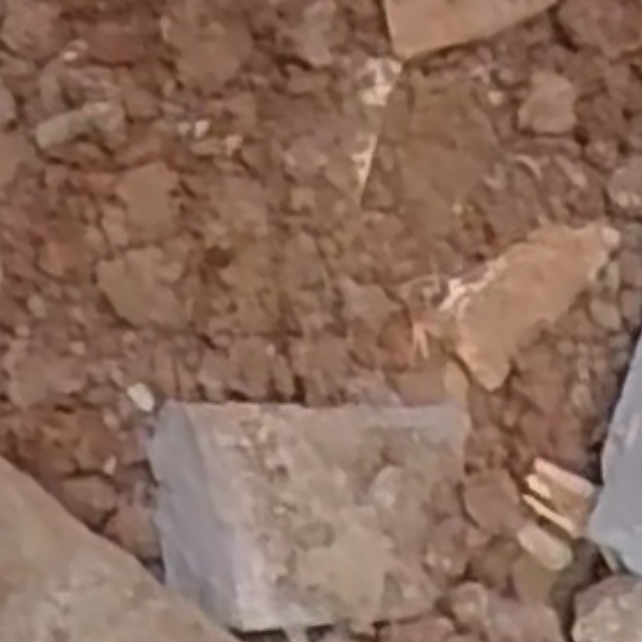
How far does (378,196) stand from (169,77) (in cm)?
12.0

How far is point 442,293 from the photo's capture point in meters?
0.72

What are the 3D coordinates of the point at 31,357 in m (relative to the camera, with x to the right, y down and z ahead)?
(-0.141, 0.018, 0.718)

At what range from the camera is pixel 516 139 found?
73.6 cm

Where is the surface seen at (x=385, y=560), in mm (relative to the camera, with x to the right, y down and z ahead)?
(29, 110, 698)

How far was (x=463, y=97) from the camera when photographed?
2.446 ft

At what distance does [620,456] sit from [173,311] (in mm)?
212

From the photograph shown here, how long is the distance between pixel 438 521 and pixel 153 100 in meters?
0.25

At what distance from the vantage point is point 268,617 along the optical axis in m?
0.69

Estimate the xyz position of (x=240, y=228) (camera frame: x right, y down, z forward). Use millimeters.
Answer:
(-39, -44, 716)

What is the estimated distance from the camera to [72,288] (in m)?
0.72

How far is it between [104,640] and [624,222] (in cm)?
31.3

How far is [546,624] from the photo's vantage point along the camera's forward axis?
699 mm

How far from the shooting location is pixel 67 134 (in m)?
0.72

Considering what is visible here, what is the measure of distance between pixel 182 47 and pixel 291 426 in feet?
0.65

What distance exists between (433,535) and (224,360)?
126 mm

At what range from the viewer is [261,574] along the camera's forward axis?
0.68 metres

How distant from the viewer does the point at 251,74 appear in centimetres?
73.8

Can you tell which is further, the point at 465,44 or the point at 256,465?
the point at 465,44
